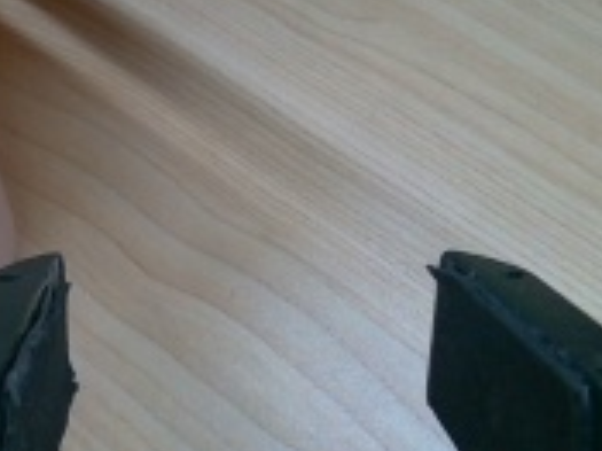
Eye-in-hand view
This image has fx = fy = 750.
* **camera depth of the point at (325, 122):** 0.243 m
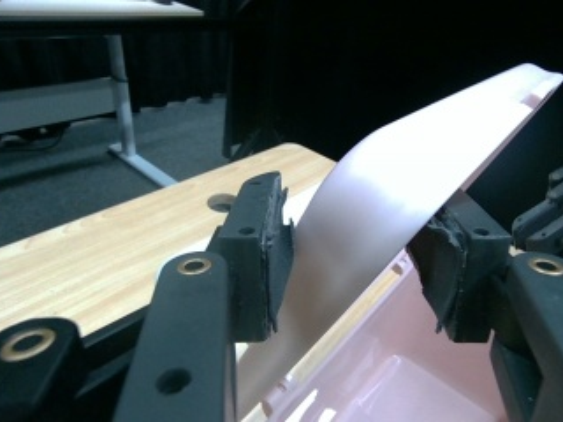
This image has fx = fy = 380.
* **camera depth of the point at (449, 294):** 0.083 m
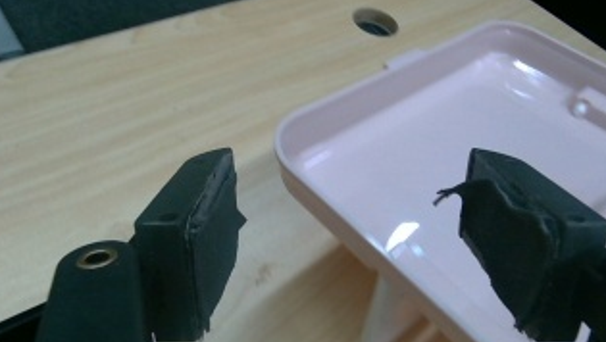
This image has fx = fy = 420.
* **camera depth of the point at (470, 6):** 0.497 m
